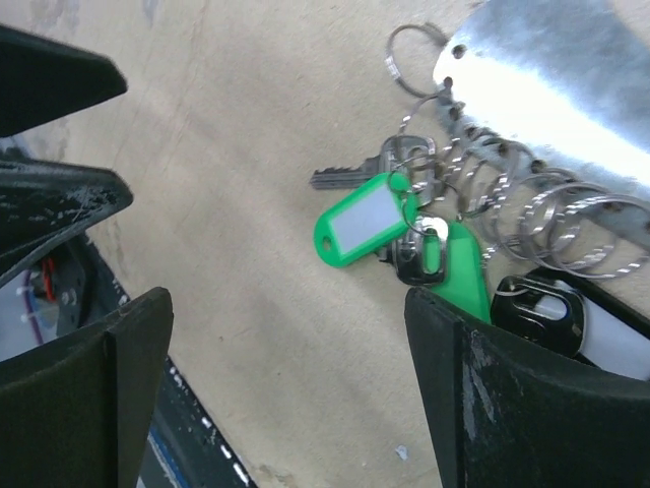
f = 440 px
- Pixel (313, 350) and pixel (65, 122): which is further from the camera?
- Pixel (65, 122).
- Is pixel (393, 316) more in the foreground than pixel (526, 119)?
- no
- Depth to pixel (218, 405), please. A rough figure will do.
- Estimated at 0.24 metres.
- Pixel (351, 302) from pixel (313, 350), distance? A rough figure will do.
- About 0.03 metres, straight-line.
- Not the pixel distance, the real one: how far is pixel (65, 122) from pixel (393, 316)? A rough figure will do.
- That's roughly 0.31 metres.
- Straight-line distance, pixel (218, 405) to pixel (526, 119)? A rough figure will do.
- Somewhere around 0.21 metres.
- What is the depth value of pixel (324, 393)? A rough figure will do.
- Depth: 0.19 metres.
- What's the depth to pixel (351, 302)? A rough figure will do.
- It's roughly 0.17 metres from the lens.
